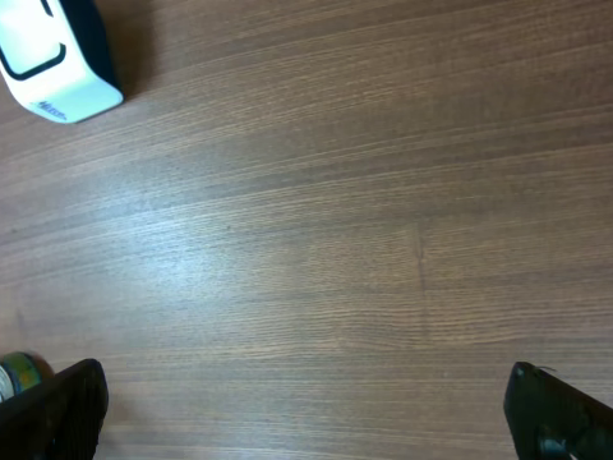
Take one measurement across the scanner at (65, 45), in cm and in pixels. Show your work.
Actual span ≈ 9.9 cm
Edge pixels: (0, 69), (103, 32)
Span in pixels = √((103 − 0)² + (69 − 32)²) = 109 px
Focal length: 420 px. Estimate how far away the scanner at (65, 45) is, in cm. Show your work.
Distance = focal length × actual span / span in pixels = 420 × 9.9 / 109 = 38.1 cm
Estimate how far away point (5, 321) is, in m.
0.469
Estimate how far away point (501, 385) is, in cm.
32.1
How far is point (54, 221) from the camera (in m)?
0.450
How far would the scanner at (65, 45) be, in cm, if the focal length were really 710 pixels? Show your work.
Distance = focal length × actual span / span in pixels = 710 × 9.9 / 109 = 64.5 cm
